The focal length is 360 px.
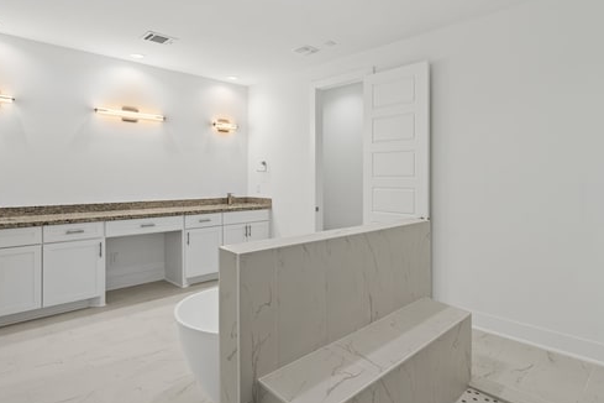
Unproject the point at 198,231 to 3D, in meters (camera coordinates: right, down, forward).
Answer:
(-1.20, 0.34, 4.21)

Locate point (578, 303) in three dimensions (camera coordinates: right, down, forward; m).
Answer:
(1.95, 0.71, 2.60)

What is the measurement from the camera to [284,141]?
15.6ft

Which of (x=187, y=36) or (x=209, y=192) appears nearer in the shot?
(x=187, y=36)

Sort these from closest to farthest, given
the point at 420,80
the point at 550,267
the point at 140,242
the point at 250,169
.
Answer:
the point at 550,267, the point at 420,80, the point at 140,242, the point at 250,169

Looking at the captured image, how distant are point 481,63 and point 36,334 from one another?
14.0ft

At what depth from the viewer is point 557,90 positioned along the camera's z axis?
260 cm

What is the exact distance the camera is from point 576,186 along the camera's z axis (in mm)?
2564

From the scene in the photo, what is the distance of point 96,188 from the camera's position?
13.1ft

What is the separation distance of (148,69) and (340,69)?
2.27 m

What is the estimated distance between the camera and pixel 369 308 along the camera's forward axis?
1895 mm

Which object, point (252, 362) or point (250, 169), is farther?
point (250, 169)

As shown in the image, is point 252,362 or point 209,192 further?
point 209,192

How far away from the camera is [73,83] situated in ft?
12.4

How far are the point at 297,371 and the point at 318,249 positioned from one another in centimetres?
50

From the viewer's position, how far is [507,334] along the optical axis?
293cm

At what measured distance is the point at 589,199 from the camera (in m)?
2.51

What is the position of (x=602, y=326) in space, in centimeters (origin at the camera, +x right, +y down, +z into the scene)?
(204, 85, 250)

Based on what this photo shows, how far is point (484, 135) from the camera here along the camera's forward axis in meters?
2.99

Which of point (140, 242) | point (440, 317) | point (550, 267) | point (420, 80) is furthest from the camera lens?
point (140, 242)

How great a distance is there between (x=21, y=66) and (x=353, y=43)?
3.24 meters

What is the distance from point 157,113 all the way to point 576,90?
4.14m

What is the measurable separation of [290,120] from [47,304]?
10.5 feet
